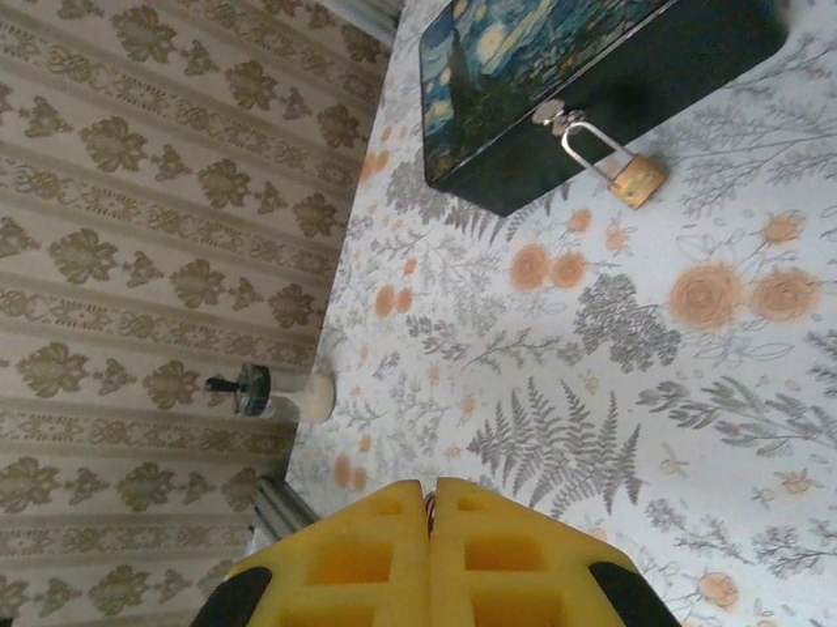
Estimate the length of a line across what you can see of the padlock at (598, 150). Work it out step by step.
Real size: about 7.3 cm
Edge pixels: (566, 125), (652, 192)
Size in the image = sqrt((652 - 566)^2 + (192 - 125)^2) = 109 px
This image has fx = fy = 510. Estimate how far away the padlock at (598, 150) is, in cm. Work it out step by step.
Depth = focal length * real size / size in the image = 510 * 7.3 / 109 = 34.2 cm
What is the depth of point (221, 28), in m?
0.671
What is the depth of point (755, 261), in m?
0.289
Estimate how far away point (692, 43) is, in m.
0.293
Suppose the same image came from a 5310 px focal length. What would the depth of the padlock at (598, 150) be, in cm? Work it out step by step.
Depth = focal length * real size / size in the image = 5310 * 7.3 / 109 = 355.6 cm
